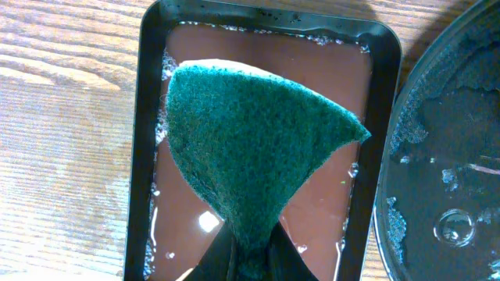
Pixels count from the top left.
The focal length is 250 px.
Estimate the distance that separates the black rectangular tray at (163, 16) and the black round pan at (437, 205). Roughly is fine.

About 283 millimetres, straight-line.

